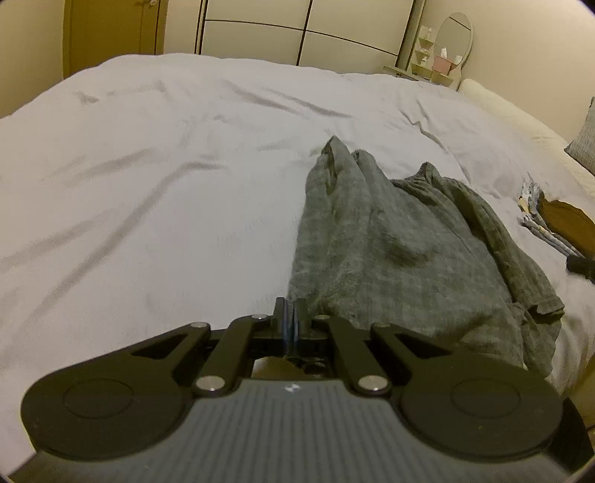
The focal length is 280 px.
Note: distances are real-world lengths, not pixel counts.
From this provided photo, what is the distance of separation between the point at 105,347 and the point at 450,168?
673 millimetres

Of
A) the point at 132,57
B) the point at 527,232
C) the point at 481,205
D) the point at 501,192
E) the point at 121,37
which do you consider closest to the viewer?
the point at 481,205

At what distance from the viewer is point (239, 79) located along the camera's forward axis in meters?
0.645

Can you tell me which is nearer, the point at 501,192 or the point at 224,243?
the point at 224,243

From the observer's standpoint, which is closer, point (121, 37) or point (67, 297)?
point (67, 297)

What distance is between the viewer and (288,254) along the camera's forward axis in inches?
9.78

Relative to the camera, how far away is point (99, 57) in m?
1.374

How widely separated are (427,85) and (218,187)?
134.8 centimetres

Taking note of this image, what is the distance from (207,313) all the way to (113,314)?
0.071 m

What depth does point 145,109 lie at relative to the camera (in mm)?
436

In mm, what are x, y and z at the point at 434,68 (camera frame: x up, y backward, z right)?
(1170, -1535, 964)

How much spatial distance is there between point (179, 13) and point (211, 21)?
10.07 inches

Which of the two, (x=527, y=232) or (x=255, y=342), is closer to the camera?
(x=255, y=342)

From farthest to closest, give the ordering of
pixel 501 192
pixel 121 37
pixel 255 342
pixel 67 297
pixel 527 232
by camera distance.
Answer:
pixel 121 37 → pixel 501 192 → pixel 527 232 → pixel 67 297 → pixel 255 342

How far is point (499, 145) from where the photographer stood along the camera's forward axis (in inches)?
25.63

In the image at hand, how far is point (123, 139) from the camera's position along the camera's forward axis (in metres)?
0.350

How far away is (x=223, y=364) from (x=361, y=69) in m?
2.309

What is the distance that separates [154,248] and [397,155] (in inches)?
19.24

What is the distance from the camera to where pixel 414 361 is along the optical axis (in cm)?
6.4

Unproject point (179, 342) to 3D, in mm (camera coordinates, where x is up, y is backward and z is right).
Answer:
(-36, -80, -39)

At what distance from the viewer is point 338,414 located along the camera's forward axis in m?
0.049

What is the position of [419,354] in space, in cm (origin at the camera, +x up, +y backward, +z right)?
(-3.6, -7.3, 3.7)

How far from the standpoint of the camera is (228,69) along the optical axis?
752 millimetres
